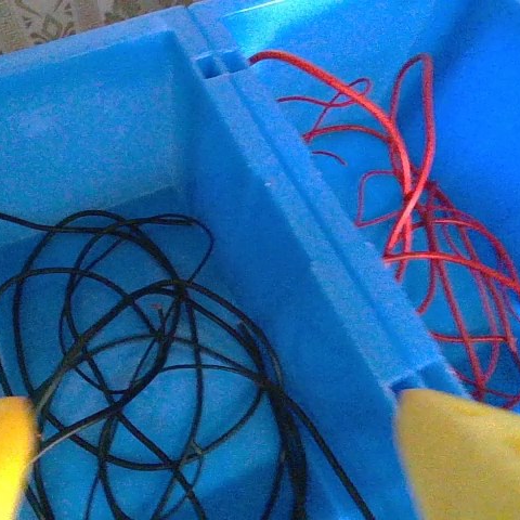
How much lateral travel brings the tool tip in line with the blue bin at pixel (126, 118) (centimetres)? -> left by 4.0 cm
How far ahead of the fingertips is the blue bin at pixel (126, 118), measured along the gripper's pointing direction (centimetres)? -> 13.9 cm
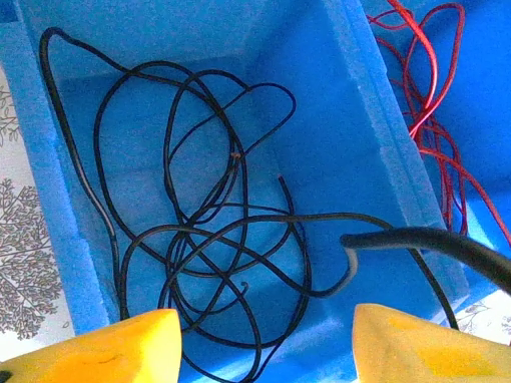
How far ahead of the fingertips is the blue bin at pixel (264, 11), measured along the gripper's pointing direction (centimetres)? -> 18.9 cm
